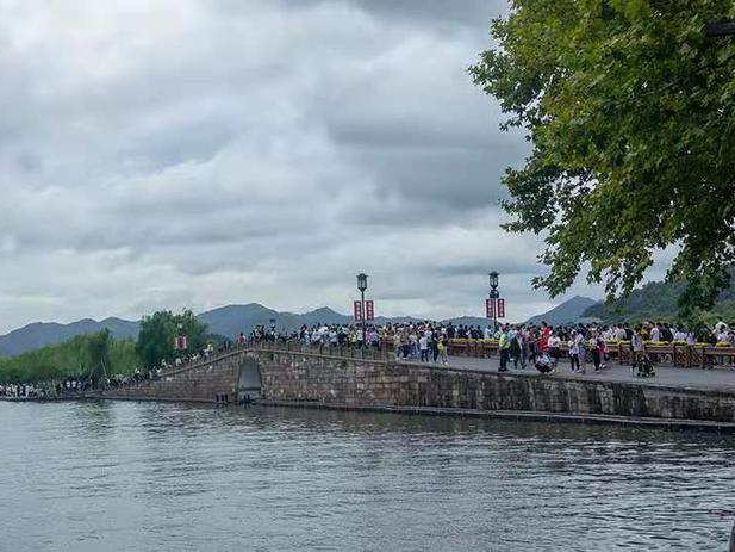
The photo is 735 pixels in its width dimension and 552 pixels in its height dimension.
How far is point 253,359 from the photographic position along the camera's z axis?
6610cm

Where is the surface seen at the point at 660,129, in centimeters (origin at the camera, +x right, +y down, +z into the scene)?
(354, -177, 1266)

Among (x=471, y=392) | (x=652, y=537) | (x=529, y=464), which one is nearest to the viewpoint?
(x=652, y=537)

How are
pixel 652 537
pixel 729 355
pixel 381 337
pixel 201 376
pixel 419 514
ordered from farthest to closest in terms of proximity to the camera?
pixel 201 376, pixel 381 337, pixel 729 355, pixel 419 514, pixel 652 537

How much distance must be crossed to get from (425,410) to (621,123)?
28.9 m

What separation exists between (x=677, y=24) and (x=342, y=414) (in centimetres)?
3702

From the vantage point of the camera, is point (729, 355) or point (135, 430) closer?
point (729, 355)

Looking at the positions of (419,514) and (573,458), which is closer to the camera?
(419,514)

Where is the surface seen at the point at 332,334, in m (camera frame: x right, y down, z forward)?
(-1.89, 3.20, 57.26)

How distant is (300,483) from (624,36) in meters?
13.3

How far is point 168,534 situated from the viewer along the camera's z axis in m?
16.6

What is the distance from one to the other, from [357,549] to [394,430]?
20188 millimetres

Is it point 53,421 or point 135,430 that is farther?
point 53,421

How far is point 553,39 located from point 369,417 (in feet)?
87.7

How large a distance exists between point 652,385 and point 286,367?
3406 cm

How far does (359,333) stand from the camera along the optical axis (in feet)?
178

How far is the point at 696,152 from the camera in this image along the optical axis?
13.5 m

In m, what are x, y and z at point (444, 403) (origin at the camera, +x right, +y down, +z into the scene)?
(3.02, 4.97, 40.79)

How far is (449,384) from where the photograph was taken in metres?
40.4

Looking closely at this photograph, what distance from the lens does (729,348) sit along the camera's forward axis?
102 feet

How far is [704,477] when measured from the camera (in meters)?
18.4

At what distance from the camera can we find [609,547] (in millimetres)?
13337

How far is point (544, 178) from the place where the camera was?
29.9 metres
